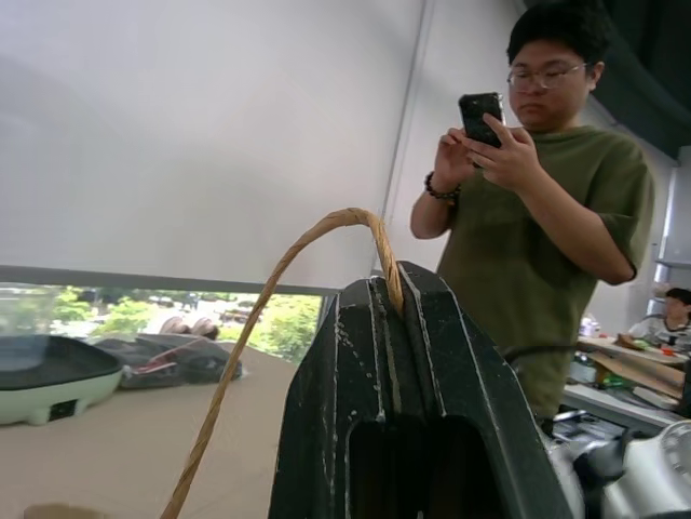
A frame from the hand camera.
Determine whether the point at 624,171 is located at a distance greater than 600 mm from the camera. yep
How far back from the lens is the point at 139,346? 614 mm
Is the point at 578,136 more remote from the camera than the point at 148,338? yep
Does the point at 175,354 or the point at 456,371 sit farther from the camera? the point at 175,354
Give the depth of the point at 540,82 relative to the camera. 887 mm
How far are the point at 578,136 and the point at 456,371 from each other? 1011 mm
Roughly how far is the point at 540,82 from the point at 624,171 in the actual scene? 249 mm
